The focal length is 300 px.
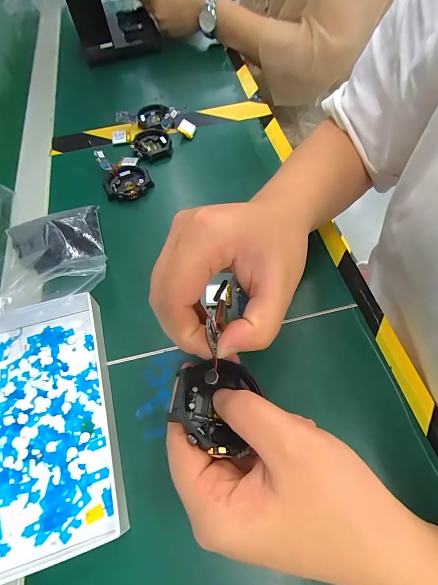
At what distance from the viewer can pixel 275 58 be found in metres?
0.474

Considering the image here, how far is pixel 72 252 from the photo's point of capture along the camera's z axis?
0.292 metres

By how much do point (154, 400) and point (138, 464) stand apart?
0.145ft

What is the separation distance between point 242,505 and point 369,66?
31.7 cm

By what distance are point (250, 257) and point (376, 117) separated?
0.631 ft

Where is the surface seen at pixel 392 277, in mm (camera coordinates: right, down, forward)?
(147, -13, 256)

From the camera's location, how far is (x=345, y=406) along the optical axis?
10.13 inches

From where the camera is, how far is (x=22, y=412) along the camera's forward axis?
0.756 feet

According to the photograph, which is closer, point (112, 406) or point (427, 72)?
point (427, 72)

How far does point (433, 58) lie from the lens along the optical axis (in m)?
0.180

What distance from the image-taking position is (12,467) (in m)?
0.213

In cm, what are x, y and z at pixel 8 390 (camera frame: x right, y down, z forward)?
(-16.7, 7.8, 23.9)

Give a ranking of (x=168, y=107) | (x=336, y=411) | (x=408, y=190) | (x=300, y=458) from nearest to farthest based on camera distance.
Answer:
1. (x=300, y=458)
2. (x=408, y=190)
3. (x=336, y=411)
4. (x=168, y=107)

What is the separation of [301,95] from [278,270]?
0.500 m

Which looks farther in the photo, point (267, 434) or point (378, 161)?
point (378, 161)

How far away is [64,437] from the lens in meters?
0.223

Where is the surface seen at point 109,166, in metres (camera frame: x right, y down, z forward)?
(-0.128, -0.148, 0.353)

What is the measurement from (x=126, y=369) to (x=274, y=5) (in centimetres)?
63.1

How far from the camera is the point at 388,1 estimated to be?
42.0cm

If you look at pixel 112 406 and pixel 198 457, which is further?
pixel 112 406

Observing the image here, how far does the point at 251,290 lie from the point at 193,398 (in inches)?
2.59

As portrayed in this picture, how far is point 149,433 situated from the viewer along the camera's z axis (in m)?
0.227

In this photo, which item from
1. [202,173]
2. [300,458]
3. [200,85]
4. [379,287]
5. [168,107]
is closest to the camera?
[300,458]
